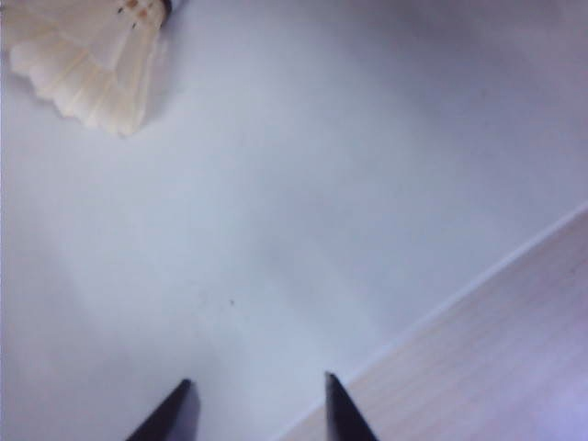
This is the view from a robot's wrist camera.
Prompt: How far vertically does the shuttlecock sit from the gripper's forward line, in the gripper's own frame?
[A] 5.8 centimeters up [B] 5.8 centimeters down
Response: [A] 5.8 centimeters up

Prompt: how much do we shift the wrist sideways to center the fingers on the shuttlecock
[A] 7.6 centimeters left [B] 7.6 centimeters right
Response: [A] 7.6 centimeters left

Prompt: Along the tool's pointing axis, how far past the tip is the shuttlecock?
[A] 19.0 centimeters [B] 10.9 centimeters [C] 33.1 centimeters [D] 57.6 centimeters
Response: [B] 10.9 centimeters

